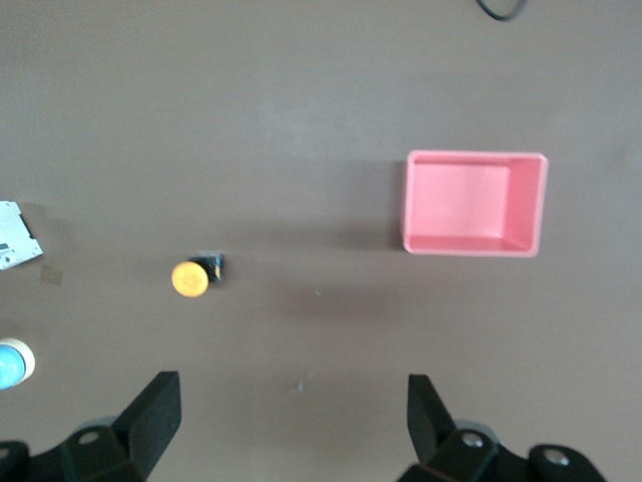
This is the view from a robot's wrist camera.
Should the gripper head left in the camera's view if it wants to get sideways closer to the yellow button seen at column 191, row 280?
Answer: yes
To push the yellow button seen at column 191, row 280 off the nearer of the photo's left and right edges, which side of it do I poke, right or left?
Answer: right
